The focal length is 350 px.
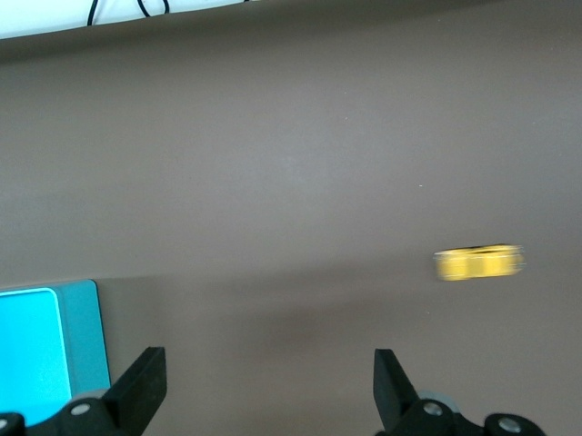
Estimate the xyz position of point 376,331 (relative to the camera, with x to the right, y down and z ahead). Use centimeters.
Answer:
(12.9, 17.1, 55.0)

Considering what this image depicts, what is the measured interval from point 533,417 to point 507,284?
213mm

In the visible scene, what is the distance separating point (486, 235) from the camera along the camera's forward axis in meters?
0.537

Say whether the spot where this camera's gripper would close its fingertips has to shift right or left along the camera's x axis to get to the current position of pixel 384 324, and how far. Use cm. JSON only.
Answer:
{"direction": "right", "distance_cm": 15.1}

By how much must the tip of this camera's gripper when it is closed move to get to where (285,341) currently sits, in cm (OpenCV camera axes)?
(-0.4, 12.8, 39.3)

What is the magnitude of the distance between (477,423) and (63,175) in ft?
2.519

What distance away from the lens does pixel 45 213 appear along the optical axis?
1.849ft

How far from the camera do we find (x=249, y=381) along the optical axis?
562mm

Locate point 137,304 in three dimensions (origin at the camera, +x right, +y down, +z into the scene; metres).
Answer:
(-0.251, 0.133, 0.564)

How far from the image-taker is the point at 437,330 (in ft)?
1.793

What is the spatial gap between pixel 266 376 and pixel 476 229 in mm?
400

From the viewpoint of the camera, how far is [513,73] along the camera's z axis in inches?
20.66

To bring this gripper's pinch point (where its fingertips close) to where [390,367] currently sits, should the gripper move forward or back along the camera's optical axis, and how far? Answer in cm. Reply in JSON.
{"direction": "back", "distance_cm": 3.4}

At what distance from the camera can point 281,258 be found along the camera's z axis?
0.551 m

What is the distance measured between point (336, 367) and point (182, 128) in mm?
447

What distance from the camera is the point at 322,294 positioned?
55.1 cm

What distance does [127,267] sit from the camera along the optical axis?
1.843 feet

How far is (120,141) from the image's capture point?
1.815 feet

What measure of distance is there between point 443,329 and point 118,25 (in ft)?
2.275

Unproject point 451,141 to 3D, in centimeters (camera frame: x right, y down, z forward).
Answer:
(24.0, -12.3, 53.3)

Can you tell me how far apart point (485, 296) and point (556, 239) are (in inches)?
5.46

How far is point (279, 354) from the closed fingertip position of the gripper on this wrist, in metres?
0.421
